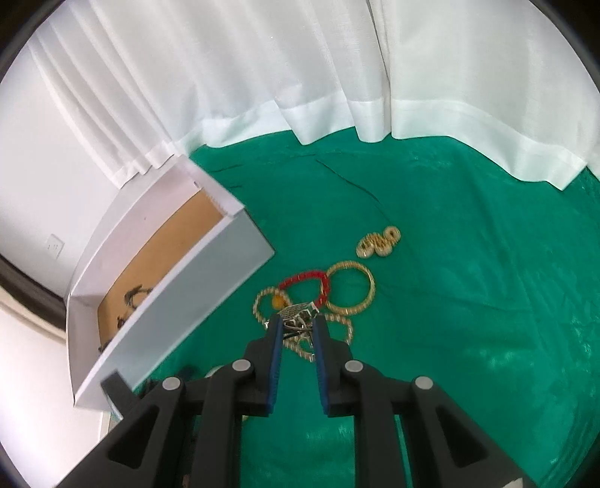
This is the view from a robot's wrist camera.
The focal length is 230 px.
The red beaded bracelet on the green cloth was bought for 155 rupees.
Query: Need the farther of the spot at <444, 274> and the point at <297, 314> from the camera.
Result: spot at <444, 274>
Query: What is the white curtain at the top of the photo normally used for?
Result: It is normally used to cover a window in order to block light or provide privacy.
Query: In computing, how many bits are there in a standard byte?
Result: Eight bits
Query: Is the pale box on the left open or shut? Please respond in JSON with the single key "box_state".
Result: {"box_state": "open"}
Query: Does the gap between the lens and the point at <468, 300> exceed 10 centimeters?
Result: Yep
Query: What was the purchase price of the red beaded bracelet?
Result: The red beaded bracelet was bought for 155 rupees.
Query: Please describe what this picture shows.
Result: A black two-fingered gripper is positioned over several pieces of jewellery on a green cloth, with a pale box to the left and a white curtain behind.
